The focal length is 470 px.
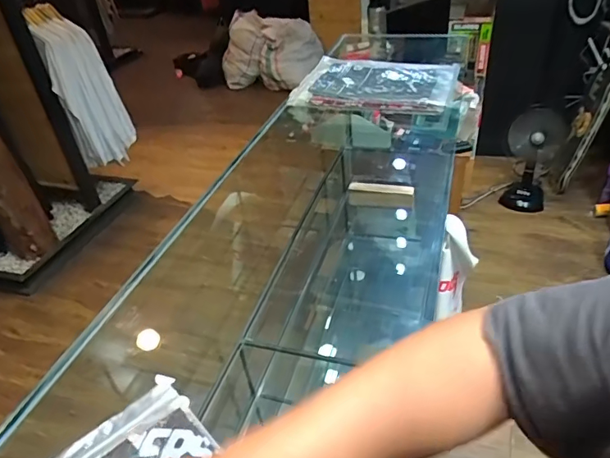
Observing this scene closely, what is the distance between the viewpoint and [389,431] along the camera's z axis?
355mm

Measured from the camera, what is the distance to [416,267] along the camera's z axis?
186.3 centimetres

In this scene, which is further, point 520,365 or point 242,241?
point 242,241

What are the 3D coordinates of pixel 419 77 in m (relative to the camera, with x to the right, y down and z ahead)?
(0.270, -0.357, 1.090)

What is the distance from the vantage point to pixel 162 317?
2.354 m

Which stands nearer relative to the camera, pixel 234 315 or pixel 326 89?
pixel 326 89

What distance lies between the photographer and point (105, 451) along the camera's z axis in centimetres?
43.1

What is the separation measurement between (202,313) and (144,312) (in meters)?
0.293

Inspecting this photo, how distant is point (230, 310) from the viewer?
91.57 inches

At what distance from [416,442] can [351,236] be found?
1.459 metres

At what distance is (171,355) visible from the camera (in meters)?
2.068

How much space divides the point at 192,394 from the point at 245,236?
0.859 m

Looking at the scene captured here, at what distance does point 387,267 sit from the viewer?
186.0cm

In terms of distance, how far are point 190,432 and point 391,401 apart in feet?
0.646

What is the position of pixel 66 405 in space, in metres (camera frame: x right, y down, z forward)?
(-0.943, 0.701, 1.893)

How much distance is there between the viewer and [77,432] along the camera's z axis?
74.62 inches

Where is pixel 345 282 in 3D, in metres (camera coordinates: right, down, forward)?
(0.165, 0.216, 1.875)

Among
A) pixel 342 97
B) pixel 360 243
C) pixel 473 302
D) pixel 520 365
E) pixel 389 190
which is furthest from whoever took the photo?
pixel 473 302

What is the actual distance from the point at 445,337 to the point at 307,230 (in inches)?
58.84

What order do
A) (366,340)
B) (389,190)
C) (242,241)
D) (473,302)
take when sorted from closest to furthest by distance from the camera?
(389,190) → (366,340) → (473,302) → (242,241)

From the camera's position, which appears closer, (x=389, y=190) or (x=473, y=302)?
(x=389, y=190)

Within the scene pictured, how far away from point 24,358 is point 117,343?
15.83 inches

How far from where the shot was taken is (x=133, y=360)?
7.618ft
